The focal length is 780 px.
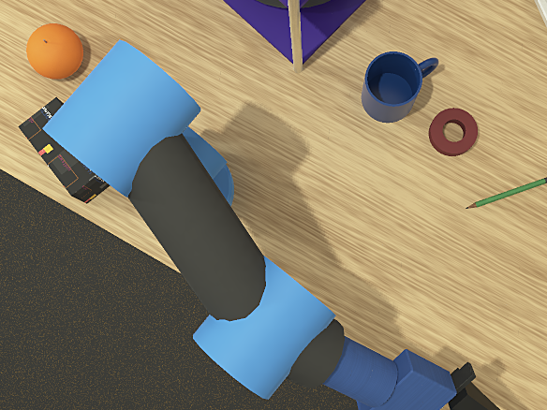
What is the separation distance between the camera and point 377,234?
108.5cm

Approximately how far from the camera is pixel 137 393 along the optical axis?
1980mm

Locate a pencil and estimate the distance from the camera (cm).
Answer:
[511,192], 107.7 cm

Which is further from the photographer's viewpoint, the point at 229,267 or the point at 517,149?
the point at 517,149

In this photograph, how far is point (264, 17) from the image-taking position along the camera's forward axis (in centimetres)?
113.2

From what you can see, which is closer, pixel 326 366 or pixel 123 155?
pixel 123 155

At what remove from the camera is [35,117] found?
41.71 inches

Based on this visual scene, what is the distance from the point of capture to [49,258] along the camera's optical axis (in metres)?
2.042

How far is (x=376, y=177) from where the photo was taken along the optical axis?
109.7 centimetres

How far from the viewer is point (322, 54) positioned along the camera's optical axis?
1.127 metres

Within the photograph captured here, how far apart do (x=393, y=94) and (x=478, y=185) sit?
17.5cm

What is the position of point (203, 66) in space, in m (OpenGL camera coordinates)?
(-0.102, 0.201, -1.134)

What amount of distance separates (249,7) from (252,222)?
0.315 meters

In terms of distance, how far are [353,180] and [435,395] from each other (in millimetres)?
385

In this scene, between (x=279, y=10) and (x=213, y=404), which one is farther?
(x=213, y=404)

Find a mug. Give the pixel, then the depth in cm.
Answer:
(393, 85), 111.1 cm

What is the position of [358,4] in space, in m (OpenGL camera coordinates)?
(0.123, 0.291, -1.127)

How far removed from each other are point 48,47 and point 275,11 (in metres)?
0.325

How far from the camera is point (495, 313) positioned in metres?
1.061
